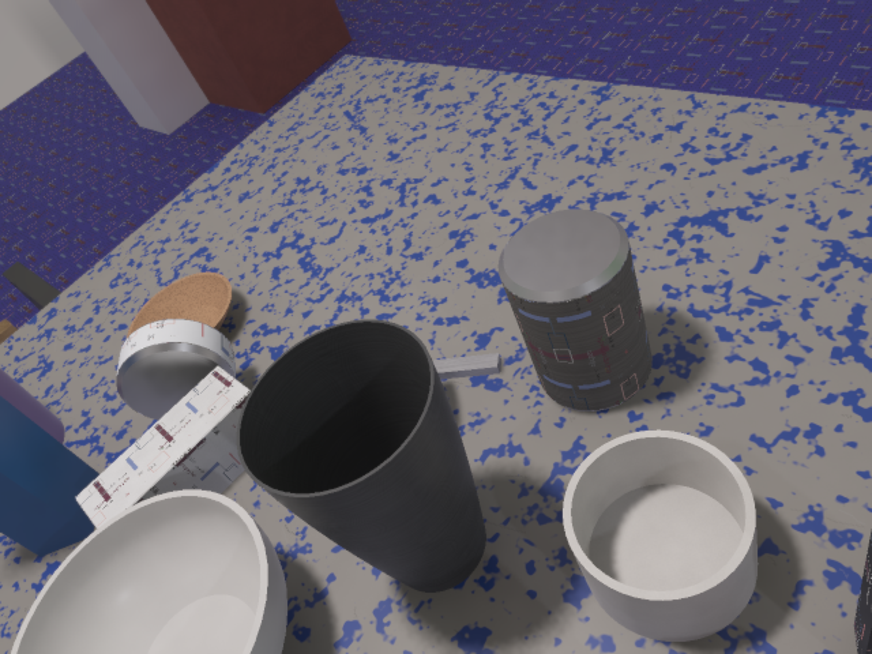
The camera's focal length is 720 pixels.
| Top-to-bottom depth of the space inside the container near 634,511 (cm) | 4.8 centimetres |
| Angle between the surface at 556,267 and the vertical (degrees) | 90° |
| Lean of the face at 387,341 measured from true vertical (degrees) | 3° |
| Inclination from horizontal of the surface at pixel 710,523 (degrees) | 0° |
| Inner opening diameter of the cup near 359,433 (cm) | 9.5 centimetres |
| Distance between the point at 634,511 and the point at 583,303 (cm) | 12.0 centimetres |
